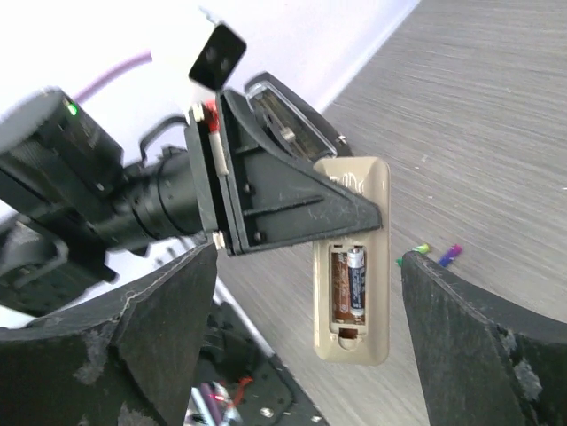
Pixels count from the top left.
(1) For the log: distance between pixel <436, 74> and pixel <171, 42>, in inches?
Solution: ~19.2 inches
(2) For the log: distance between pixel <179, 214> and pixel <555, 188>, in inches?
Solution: ~15.8 inches
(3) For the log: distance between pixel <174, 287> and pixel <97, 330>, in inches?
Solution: ~1.5 inches
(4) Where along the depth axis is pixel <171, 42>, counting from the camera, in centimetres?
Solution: ~23.7 centimetres
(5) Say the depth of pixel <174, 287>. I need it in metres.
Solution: ~0.110 metres
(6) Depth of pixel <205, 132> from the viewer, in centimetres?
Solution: ~24.1 centimetres
